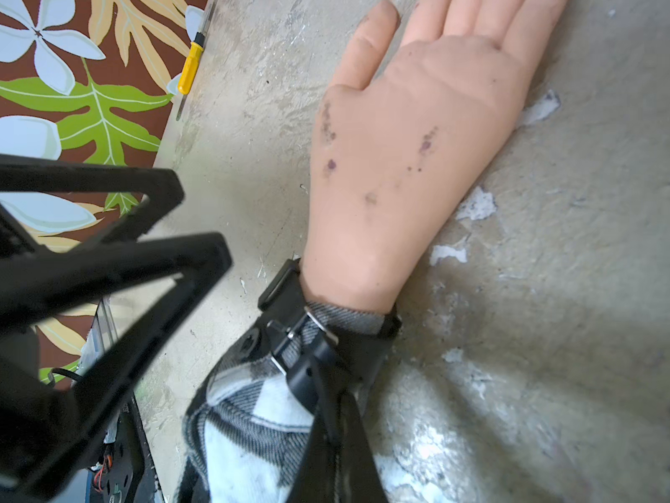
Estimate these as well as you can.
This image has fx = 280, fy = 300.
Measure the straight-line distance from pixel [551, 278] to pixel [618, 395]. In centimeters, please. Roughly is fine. Roughly 4 cm in a straight line.
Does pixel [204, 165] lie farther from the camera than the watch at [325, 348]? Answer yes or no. yes
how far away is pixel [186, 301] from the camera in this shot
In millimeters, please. It's roughly 94 mm from the lens.
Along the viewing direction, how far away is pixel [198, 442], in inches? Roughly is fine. About 4 in from the camera.
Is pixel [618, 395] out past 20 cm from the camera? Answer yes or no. no
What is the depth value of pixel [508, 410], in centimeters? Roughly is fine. Around 10 cm.
